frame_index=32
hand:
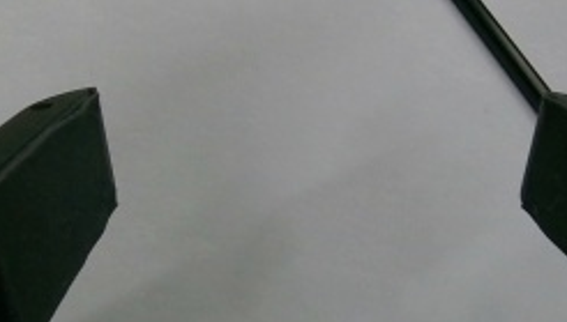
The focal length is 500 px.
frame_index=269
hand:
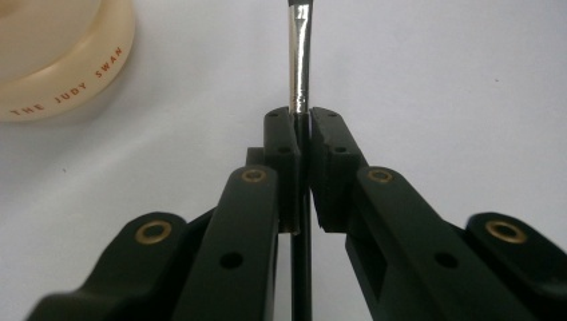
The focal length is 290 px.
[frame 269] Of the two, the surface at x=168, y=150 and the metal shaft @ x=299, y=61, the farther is the surface at x=168, y=150.
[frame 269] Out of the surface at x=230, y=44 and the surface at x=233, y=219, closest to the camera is the surface at x=233, y=219.
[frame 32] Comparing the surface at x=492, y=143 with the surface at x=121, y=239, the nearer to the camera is the surface at x=121, y=239.
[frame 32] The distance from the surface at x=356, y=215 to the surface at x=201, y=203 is two inches.
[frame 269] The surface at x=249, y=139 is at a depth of six inches.
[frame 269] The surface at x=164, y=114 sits six inches from the camera.
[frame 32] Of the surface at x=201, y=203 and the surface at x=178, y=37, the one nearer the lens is the surface at x=201, y=203.
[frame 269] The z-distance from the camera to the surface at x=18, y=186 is five inches.
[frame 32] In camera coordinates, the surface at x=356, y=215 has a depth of six inches.
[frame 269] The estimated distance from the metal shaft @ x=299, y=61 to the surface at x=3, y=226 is six inches.
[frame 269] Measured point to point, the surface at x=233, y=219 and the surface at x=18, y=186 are five inches apart.
